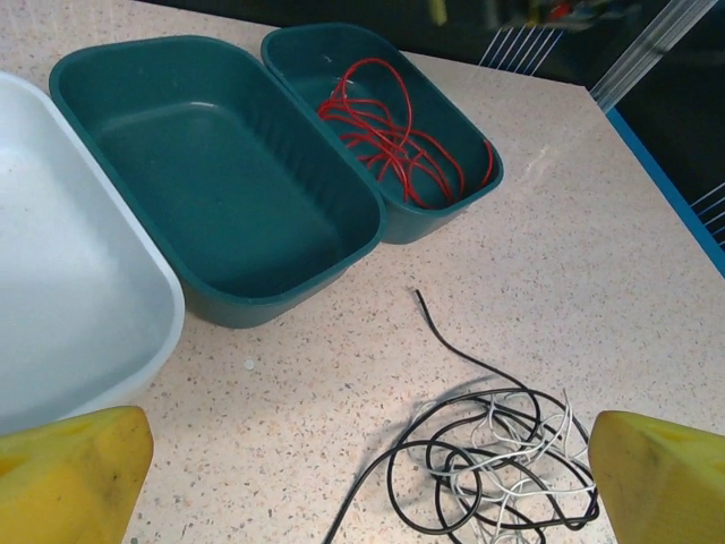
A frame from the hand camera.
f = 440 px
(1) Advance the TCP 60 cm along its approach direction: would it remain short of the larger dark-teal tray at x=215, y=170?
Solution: nope
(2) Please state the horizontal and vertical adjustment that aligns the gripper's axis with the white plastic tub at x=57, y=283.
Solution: left by 20.5 cm / down by 6.5 cm
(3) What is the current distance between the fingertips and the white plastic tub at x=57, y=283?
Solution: about 28.1 cm
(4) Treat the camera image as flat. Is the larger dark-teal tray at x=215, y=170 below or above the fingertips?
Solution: above
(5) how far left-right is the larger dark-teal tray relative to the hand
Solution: left by 13.4 cm
